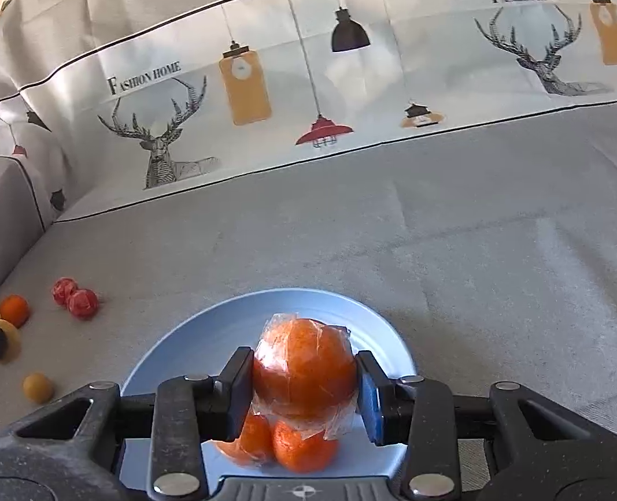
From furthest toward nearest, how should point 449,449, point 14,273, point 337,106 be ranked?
point 337,106 > point 14,273 > point 449,449

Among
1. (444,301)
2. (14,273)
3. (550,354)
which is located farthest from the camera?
(14,273)

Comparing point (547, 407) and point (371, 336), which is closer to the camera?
point (547, 407)

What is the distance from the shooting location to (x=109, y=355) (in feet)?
1.160

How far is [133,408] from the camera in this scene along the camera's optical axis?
0.090 metres

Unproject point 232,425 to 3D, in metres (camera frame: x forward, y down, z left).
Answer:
(0.099, 0.043, 0.018)

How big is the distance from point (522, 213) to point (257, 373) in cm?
32.8

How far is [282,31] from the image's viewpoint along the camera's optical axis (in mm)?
587

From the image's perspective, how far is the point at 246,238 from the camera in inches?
17.76

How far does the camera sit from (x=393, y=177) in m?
0.472

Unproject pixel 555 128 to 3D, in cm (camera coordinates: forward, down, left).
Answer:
(47.7, -15.7, -31.6)

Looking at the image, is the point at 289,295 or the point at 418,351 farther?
the point at 289,295

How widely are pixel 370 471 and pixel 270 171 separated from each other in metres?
0.416

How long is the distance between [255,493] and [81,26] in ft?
2.493

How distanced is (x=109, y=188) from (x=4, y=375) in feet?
1.233

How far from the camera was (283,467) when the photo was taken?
0.229 metres

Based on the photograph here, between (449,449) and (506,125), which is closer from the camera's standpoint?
(449,449)

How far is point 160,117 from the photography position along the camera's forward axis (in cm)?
65.1

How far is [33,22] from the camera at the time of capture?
577 millimetres

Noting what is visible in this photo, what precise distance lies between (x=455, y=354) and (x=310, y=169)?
1.075ft

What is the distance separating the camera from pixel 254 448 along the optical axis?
0.224m

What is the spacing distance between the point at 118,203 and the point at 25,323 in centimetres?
24.6

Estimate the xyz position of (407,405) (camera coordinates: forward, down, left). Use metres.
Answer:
(0.098, 0.037, -0.024)
